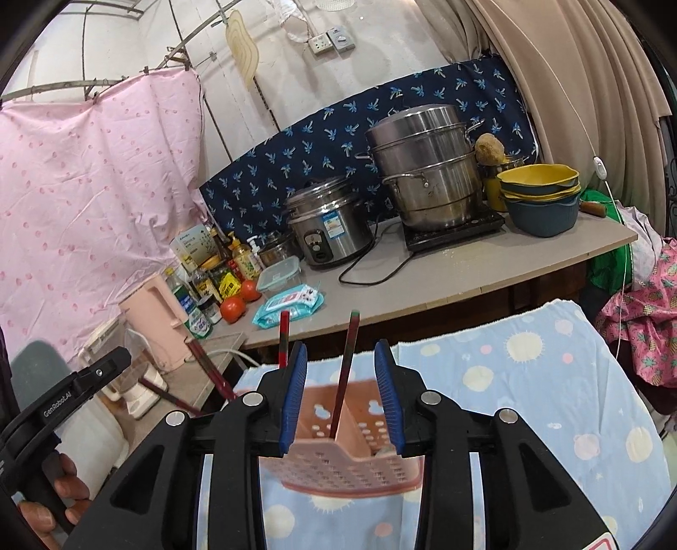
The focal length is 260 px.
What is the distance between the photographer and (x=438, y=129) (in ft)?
1.672

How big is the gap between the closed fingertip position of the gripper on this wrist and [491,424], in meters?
0.080

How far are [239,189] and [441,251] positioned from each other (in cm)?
89.9

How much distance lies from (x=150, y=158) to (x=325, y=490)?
119.6 cm

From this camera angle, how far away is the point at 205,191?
1091mm

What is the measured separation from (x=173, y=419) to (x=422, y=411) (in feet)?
0.255

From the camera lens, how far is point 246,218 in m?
1.156

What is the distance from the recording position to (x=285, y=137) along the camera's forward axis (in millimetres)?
914

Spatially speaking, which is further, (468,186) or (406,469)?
(468,186)

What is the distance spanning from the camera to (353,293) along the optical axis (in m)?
0.641

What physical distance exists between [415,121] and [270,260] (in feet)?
2.460

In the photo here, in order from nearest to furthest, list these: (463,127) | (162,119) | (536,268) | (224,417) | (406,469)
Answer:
(224,417) < (406,469) < (536,268) < (463,127) < (162,119)

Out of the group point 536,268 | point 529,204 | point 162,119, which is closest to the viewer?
point 536,268

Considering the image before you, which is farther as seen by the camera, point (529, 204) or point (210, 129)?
point (210, 129)

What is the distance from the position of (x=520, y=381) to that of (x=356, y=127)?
37.07 inches

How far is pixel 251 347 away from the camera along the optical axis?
2.055 ft

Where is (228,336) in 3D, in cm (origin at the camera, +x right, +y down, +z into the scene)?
(-30.1, 14.0, 65.2)

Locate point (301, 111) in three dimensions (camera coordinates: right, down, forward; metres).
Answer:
(-0.167, -0.747, 0.950)

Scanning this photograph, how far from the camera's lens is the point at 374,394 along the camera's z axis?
230mm

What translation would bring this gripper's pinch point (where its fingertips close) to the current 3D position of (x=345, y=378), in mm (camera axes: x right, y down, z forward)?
(3, 42, 82)

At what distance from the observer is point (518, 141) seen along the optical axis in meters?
0.661

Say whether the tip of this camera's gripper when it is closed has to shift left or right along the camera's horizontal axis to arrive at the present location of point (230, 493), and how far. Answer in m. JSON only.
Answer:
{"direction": "left", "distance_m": 0.026}

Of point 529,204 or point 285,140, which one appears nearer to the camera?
point 529,204

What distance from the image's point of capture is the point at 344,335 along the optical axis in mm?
574

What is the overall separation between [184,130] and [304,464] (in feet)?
4.324

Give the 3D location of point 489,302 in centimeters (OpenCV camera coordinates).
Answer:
(37.0, 4.4, 57.7)

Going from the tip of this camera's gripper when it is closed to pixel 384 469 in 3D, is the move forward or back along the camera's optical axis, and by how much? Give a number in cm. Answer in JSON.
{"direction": "forward", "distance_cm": 7.0}
